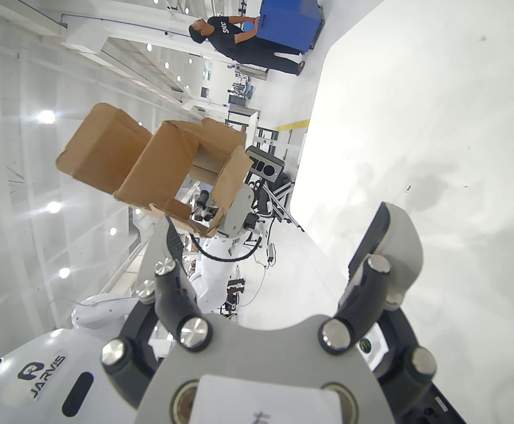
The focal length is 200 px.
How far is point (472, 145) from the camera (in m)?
0.225
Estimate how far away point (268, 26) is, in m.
2.789
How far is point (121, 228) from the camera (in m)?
5.475
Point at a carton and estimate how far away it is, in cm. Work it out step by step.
Location: (111, 153)
Edges: (134, 205), (172, 120)
Apparent size = sqrt((172 - 134)**2 + (205 - 120)**2) = 93 px
Actual size ~ 8.1 cm
Distance = focal length * actual size / apparent size = 200 * 8.1 / 93 = 17.4 cm
